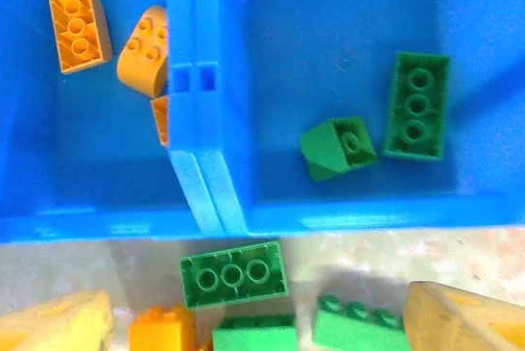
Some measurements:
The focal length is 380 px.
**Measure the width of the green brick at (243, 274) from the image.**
32 mm

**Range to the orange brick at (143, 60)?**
257 mm

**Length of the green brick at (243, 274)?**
64 mm

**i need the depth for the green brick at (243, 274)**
228 mm

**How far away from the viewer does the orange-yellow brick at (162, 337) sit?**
218 mm

